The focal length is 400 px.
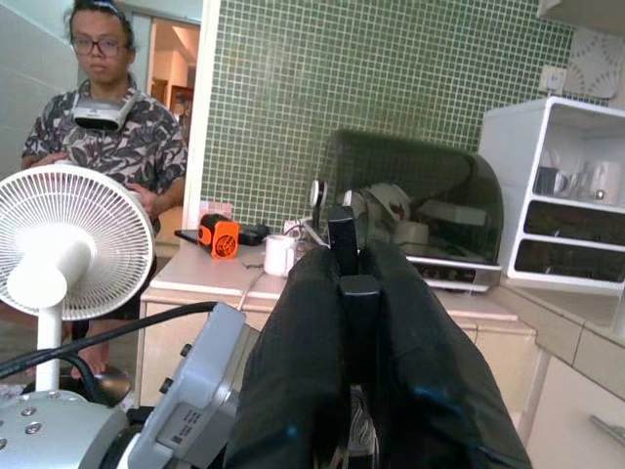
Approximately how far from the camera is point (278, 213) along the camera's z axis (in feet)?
3.784

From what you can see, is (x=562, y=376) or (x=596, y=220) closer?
(x=562, y=376)

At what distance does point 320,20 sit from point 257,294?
0.813m

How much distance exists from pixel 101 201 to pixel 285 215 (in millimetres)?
506

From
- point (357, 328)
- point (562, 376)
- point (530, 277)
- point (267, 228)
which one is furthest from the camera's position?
point (267, 228)

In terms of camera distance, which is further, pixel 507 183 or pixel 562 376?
pixel 507 183

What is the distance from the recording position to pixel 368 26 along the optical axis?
3.643 ft

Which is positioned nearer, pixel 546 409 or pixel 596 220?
pixel 546 409

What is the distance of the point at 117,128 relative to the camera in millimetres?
1265

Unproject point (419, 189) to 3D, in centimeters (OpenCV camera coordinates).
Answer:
(25.4, -9.4, 92.2)

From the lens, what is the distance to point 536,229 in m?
0.863

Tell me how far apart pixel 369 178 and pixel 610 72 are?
3.089 feet

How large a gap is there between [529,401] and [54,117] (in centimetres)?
150.1

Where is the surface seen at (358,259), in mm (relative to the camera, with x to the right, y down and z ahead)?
(11, 7, 93)

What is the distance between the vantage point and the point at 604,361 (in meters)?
0.583

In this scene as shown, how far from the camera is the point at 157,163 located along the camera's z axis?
133.8 cm

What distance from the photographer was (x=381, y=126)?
115.8 centimetres

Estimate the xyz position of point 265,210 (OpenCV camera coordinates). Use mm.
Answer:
(-133, -55, 1148)

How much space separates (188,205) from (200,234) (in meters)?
0.263

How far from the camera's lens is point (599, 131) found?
3.157ft

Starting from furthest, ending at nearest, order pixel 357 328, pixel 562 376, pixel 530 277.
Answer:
1. pixel 530 277
2. pixel 562 376
3. pixel 357 328

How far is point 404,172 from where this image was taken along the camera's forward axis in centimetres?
91.5

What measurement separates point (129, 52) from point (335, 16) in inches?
27.48
